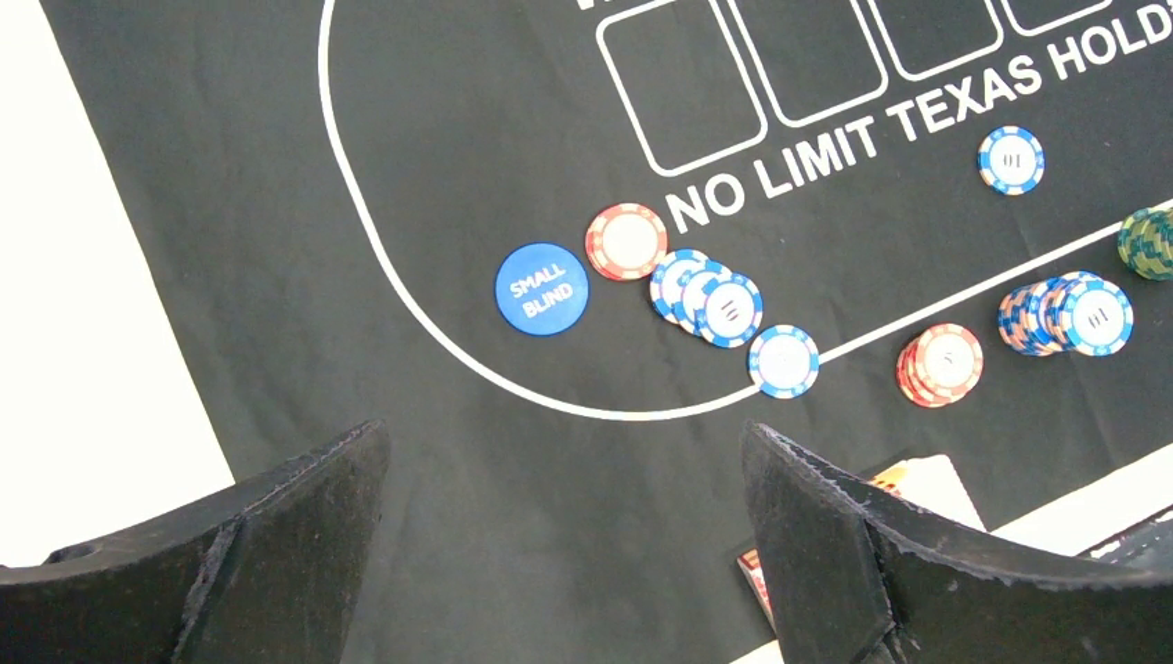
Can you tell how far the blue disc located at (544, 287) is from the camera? Around 31.2 centimeters.
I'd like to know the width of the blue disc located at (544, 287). Around 4.8 centimeters.
